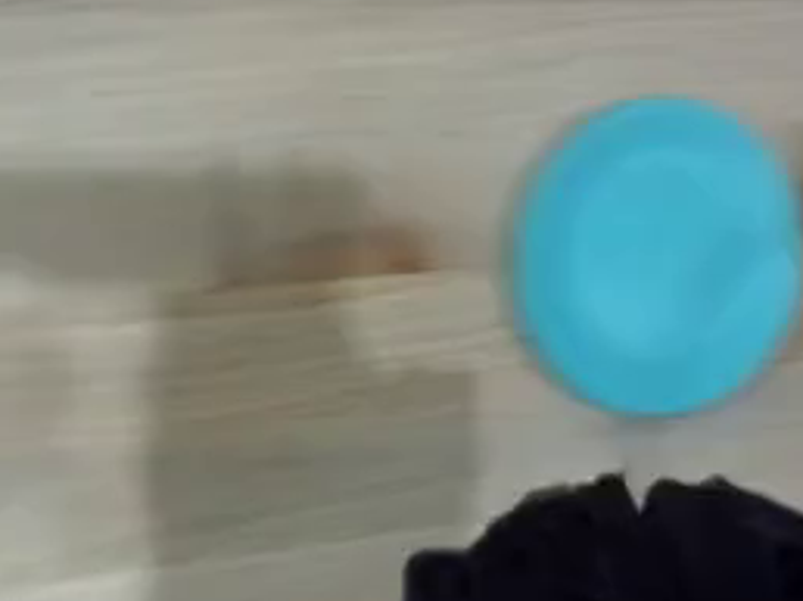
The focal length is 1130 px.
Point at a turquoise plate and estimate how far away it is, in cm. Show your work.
Pixel: (658, 256)
Edges: (655, 101), (655, 415)
Span in pixels = 415 - 101 = 314 px
True span ≈ 11.5 cm
Depth = focal length * true span / span in pixels = 1130 * 11.5 / 314 = 41.4 cm
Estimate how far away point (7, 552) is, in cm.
37.5
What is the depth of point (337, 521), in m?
0.40
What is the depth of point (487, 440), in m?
0.41
